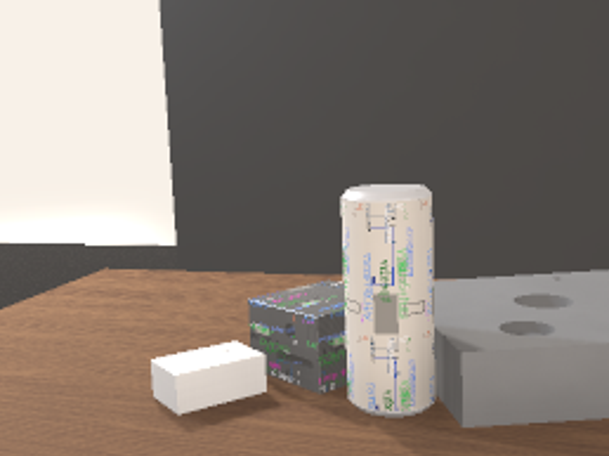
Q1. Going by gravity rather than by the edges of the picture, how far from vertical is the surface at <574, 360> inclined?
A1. approximately 0 degrees

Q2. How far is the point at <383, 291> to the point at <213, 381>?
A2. approximately 12.5 cm

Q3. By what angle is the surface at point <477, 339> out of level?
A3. approximately 0 degrees

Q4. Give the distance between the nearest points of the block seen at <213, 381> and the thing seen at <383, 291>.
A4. approximately 5.6 cm

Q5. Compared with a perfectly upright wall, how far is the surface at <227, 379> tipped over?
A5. approximately 0 degrees

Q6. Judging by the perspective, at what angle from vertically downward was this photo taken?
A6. approximately 81 degrees

